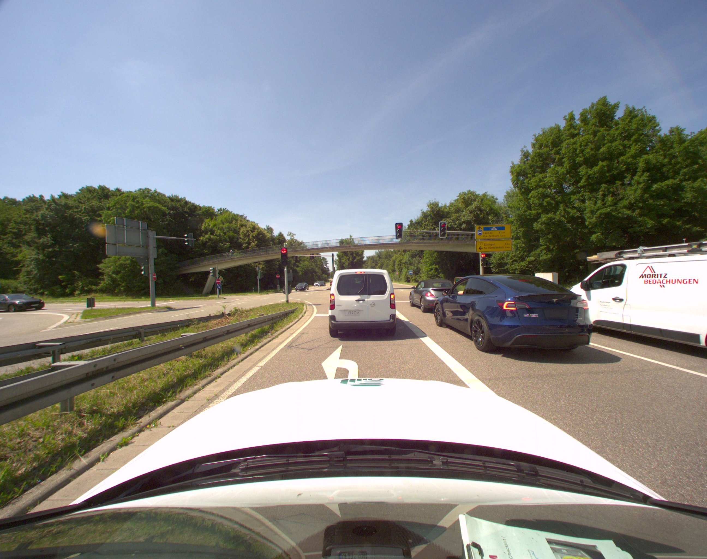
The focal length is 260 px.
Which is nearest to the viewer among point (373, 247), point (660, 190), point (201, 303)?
point (660, 190)

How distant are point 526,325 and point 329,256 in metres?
38.6

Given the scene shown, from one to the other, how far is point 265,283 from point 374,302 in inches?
2772

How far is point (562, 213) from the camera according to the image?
20.2 m

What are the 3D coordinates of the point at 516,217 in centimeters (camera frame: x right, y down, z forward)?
(1452, -547, 2427)

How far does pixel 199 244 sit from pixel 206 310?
41.6m

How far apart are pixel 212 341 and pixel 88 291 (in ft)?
196

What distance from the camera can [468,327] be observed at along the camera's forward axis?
610cm

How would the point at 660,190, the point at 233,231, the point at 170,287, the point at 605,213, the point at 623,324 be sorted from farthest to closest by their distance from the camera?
the point at 233,231 → the point at 170,287 → the point at 605,213 → the point at 660,190 → the point at 623,324

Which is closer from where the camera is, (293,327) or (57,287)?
(293,327)

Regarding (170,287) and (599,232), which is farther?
(170,287)

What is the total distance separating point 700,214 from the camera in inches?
615

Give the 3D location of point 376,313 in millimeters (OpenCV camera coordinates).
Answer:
(455, 885, 6718)

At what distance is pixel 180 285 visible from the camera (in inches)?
1831

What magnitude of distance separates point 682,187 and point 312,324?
24.0 metres

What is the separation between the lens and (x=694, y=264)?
489 cm

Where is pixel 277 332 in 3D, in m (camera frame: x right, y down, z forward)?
(-2.28, 1.52, 7.45)

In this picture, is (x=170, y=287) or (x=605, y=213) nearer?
(x=605, y=213)

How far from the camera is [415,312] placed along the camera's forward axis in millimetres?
11386

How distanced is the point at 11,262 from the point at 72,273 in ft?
56.0

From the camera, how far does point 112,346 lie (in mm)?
6219

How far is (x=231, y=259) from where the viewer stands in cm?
4397

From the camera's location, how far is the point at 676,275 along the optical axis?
5148 mm
